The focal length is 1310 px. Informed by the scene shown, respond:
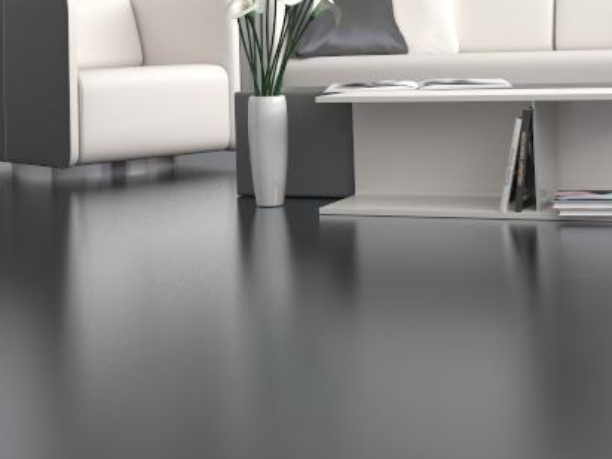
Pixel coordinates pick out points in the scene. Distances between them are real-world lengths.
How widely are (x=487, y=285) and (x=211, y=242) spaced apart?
84 cm

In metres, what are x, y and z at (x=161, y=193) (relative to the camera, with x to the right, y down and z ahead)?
(-0.45, -0.11, 4.18)

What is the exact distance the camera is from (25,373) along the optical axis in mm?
2036

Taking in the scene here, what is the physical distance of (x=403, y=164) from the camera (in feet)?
12.4

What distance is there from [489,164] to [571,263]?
96 centimetres

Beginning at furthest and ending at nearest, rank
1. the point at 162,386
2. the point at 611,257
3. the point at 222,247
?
1. the point at 222,247
2. the point at 611,257
3. the point at 162,386

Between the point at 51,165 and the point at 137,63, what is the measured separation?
853 millimetres

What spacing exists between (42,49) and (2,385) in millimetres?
2796

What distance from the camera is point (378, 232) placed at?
326 centimetres

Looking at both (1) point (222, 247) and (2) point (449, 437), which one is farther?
(1) point (222, 247)

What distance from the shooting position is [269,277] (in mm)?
2729

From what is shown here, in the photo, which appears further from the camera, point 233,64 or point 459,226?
point 233,64

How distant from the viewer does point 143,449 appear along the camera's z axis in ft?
5.45

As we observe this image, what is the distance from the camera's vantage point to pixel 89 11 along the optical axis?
522 cm

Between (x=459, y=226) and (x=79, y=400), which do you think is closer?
(x=79, y=400)

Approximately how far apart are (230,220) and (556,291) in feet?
4.10

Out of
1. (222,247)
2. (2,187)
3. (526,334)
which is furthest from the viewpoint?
(2,187)

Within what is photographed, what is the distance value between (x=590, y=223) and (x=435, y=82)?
0.76 meters

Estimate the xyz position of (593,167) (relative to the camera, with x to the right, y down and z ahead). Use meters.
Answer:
(0.78, -0.17, 3.58)

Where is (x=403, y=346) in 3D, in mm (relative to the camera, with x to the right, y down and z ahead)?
(151, 176, 2118)

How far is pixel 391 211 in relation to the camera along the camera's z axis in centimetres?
352

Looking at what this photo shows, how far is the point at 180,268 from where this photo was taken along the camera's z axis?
2.87 meters

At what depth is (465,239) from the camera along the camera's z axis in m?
3.11
